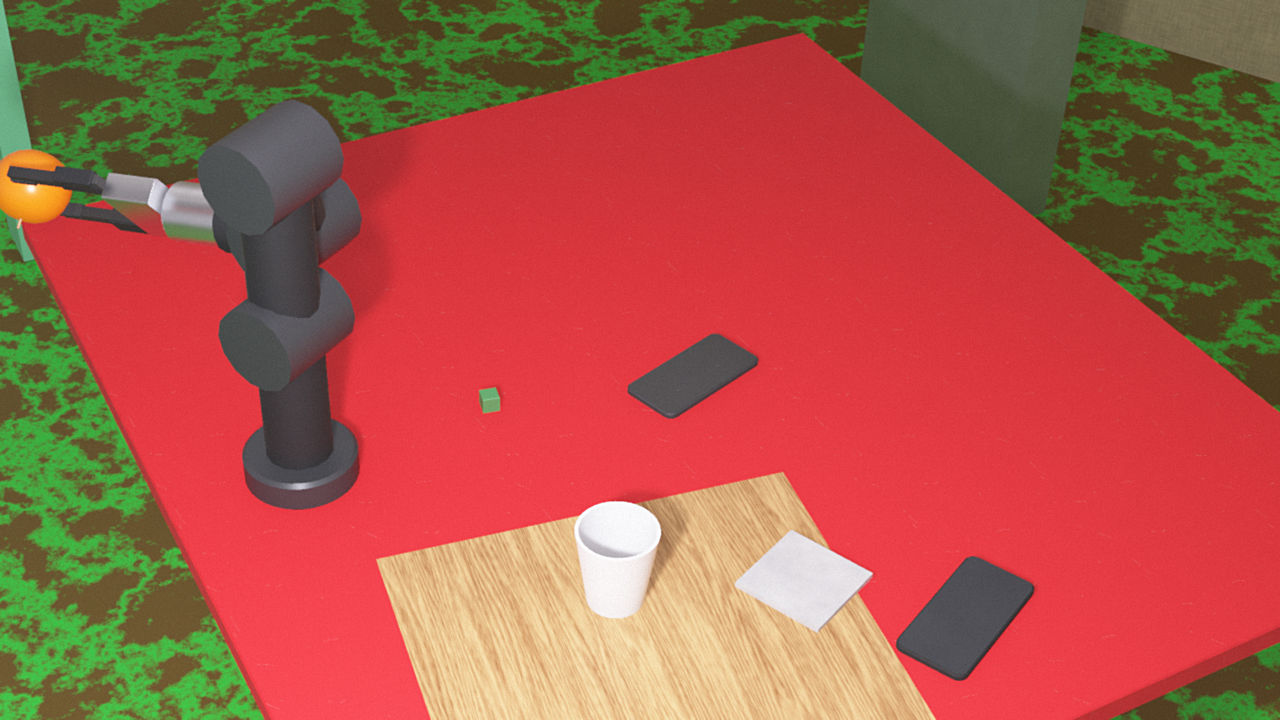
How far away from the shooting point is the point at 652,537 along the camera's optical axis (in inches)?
67.68

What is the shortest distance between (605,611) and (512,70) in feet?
7.430

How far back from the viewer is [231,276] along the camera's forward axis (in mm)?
2145

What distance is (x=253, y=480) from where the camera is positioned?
5.998 ft

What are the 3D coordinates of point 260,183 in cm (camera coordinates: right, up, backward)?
(-32.9, 15.3, -159.5)

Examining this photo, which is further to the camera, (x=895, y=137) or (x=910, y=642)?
(x=895, y=137)

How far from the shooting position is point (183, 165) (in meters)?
3.487

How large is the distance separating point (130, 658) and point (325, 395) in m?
0.880

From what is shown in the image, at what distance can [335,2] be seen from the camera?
4.030 m

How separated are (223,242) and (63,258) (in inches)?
18.79

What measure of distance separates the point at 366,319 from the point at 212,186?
0.473 meters

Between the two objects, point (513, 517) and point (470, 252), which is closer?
point (513, 517)

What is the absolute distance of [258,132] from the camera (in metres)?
1.615

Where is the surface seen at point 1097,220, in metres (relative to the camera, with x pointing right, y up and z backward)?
(0.857, 0.261, -3.446)

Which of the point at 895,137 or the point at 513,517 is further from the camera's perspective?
the point at 895,137

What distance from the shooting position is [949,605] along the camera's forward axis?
1.750m

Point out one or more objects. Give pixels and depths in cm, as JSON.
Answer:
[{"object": "tile", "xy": [804, 580], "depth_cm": 177.2}]

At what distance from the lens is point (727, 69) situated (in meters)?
2.575
